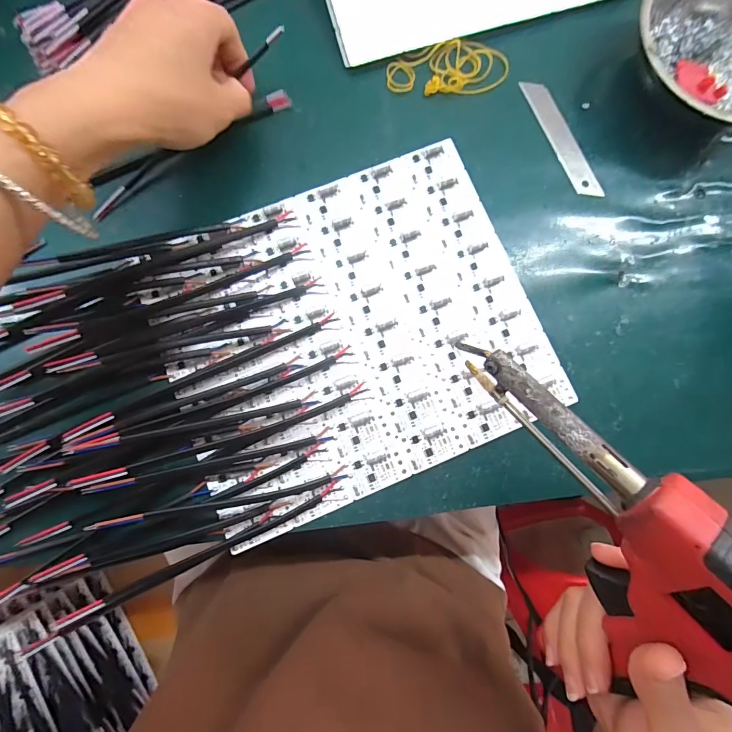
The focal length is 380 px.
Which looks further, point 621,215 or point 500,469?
point 621,215

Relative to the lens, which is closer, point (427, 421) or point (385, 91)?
point (427, 421)

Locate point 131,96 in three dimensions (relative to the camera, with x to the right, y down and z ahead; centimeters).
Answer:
(-10.9, -12.5, 17.6)

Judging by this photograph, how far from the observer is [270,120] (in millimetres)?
269

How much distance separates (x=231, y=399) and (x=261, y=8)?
278 mm

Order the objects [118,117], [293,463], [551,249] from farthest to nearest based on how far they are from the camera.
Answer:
1. [551,249]
2. [293,463]
3. [118,117]

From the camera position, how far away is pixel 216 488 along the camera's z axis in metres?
0.237

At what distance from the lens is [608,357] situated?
0.263 metres

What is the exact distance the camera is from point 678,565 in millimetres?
147

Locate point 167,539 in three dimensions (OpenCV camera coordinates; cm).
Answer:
(-12.2, 10.7, 23.4)

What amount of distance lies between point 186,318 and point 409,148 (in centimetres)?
19.4

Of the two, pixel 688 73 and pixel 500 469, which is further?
pixel 688 73

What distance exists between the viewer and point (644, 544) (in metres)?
0.155

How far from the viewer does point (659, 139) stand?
0.937 ft

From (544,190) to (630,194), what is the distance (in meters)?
0.065

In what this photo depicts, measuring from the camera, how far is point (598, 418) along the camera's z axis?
258mm

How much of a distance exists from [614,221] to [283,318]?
24.8 cm

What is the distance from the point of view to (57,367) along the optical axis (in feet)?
0.746

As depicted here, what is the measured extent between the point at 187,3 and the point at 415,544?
429 mm

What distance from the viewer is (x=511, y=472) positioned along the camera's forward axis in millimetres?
250

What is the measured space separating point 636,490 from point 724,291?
21.7 centimetres

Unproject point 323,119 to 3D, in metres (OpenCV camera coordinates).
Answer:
(-0.030, -0.176, 0.271)

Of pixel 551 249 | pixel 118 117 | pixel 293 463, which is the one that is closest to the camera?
pixel 118 117
